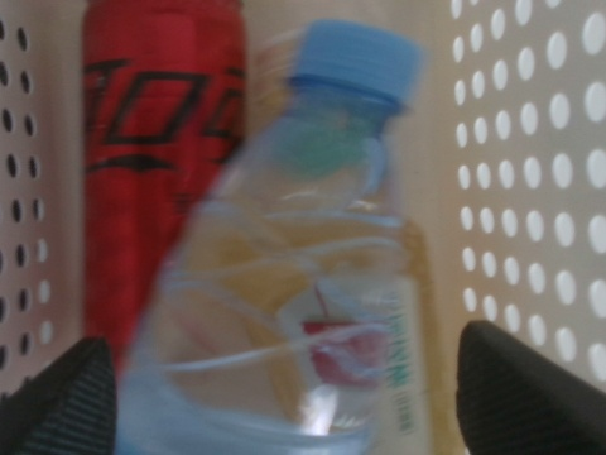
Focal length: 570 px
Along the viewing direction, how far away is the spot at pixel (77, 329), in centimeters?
21.1 centimeters
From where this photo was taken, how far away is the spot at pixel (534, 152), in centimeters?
18.1 centimeters
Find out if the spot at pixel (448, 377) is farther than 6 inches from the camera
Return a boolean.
true
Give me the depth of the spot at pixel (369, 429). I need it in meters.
0.199 meters
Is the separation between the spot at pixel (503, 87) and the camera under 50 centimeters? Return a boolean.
true
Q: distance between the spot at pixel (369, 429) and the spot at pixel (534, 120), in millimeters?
114 millimeters
